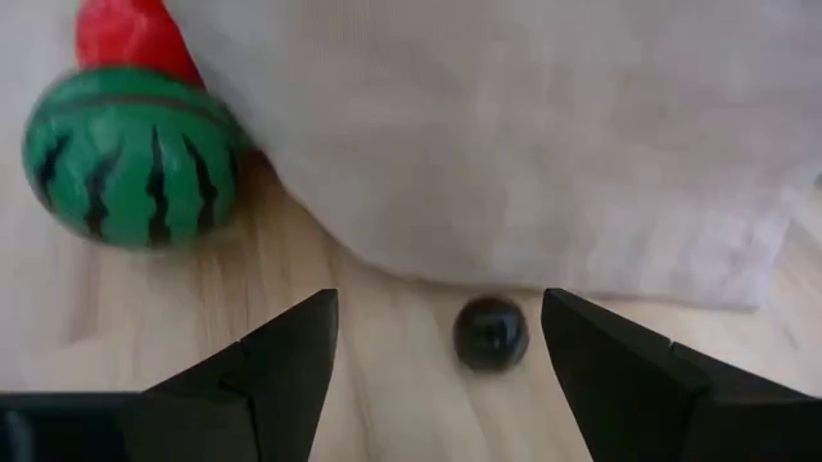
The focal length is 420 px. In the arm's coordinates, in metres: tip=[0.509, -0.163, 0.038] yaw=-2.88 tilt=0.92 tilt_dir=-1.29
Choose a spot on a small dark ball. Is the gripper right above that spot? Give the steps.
Small dark ball: pixel (489, 326)
Going straight down, the gripper lands at: (442, 351)
Offset right in the picture ~ 0.014 m
Offset up in the picture ~ 0.002 m
Picture right, in the arm's axes = (cos(yaw), sin(yaw)) = (cos(-2.88), sin(-2.88)) = (-0.966, -0.259)
Picture up, in the arm's axes = (-sin(yaw), cos(yaw)) = (0.259, -0.966)
Move = offset right * picture right + offset up * picture up = 0.014 * (-0.966, -0.259) + 0.002 * (0.259, -0.966) = (-0.013, -0.006) m
Goal = tip + move = (0.509, -0.163) + (-0.013, -0.006) = (0.496, -0.169) m
Distance to move = sqrt((-0.013)**2 + (-0.006)**2) = 0.014 m
Lined up (within 0.02 m)? 0.014 < 0.02, so yes
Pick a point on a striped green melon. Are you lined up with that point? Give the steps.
Striped green melon: pixel (132, 145)
Going straight down, the gripper lands at: (442, 351)
Offset right in the picture ~ -0.090 m
Offset up in the picture ~ 0.042 m
Picture right, in the arm's axes = (cos(yaw), sin(yaw)) = (cos(-2.88), sin(-2.88)) = (-0.966, -0.259)
Picture up, in the arm's axes = (-sin(yaw), cos(yaw)) = (0.259, -0.966)
Move = offset right * picture right + offset up * picture up = -0.090 * (-0.966, -0.259) + 0.042 * (0.259, -0.966) = (0.098, -0.017) m
Goal = tip + move = (0.509, -0.163) + (0.098, -0.017) = (0.607, -0.180) m
Distance to move = sqrt(0.098**2 + (-0.017)**2) = 0.099 m
Lined up (within 0.02 m)? 0.099 >= 0.02, so no
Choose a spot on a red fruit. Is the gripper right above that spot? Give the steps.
Red fruit: pixel (130, 36)
Going straight down, the gripper lands at: (442, 351)
Offset right in the picture ~ -0.113 m
Offset up in the picture ~ 0.097 m
Picture right, in the arm's axes = (cos(yaw), sin(yaw)) = (cos(-2.88), sin(-2.88)) = (-0.966, -0.259)
Picture up, in the arm's axes = (-sin(yaw), cos(yaw)) = (0.259, -0.966)
Move = offset right * picture right + offset up * picture up = -0.113 * (-0.966, -0.259) + 0.097 * (0.259, -0.966) = (0.134, -0.064) m
Goal = tip + move = (0.509, -0.163) + (0.134, -0.064) = (0.643, -0.227) m
Distance to move = sqrt(0.134**2 + (-0.064)**2) = 0.148 m
Lined up (within 0.02 m)? 0.148 >= 0.02, so no
